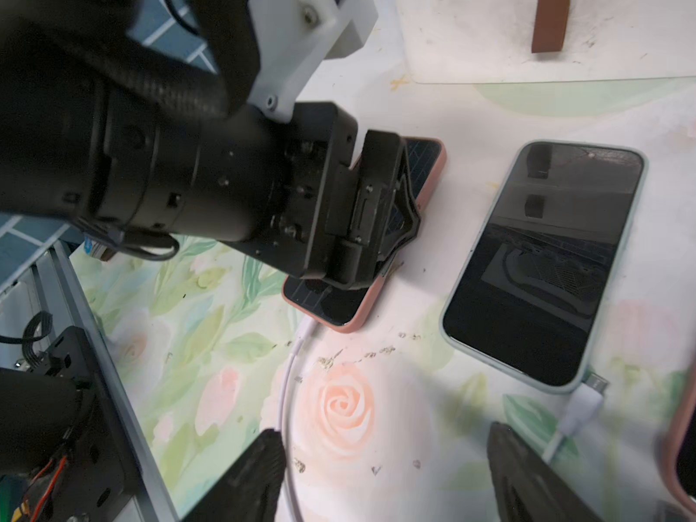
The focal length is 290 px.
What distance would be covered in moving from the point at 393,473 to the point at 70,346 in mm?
334

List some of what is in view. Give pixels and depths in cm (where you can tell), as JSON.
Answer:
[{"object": "stiff plug", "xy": [308, 332], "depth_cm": 21.4}, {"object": "white charging cable", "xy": [283, 397]}]

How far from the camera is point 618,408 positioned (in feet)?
0.40

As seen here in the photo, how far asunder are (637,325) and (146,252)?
0.755ft

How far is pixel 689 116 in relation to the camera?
6.62 inches

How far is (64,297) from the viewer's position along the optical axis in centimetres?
38.3

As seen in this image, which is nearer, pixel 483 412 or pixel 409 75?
pixel 483 412

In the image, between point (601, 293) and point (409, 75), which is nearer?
point (601, 293)

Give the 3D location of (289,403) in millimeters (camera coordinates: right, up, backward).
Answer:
(-37, -87, -194)

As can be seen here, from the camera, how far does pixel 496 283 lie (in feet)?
0.54

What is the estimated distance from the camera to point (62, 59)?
8.0cm

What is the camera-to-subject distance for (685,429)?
0.10 m

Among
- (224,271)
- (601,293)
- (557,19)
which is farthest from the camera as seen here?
(224,271)

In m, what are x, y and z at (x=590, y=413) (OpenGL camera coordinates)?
(0.114, -0.066, -0.124)

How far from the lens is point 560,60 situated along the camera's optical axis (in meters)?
0.21

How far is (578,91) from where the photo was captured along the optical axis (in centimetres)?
21.4

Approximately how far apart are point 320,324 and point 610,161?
0.703ft

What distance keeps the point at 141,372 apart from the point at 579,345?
324mm
